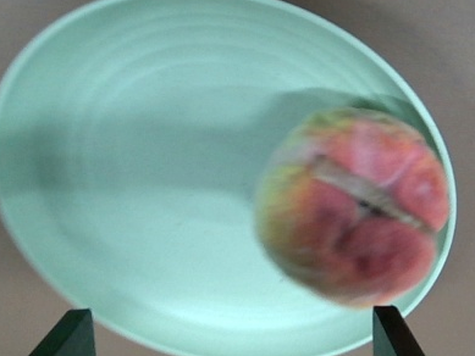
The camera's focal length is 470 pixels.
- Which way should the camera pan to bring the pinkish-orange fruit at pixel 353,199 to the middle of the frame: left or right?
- Right
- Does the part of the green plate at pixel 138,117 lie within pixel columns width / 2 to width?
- No
